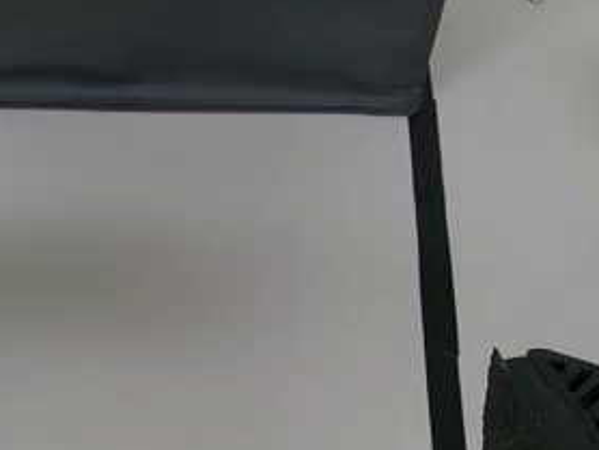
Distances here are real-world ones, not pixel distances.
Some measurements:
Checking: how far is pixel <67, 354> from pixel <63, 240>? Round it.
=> Roughly 7 centimeters
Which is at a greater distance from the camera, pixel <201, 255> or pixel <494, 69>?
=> Pixel <494, 69>
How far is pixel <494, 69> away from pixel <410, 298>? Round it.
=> Roughly 18 centimeters
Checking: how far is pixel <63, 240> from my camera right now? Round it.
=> Roughly 49 centimeters
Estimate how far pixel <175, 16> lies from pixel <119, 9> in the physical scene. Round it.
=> Roughly 3 centimeters
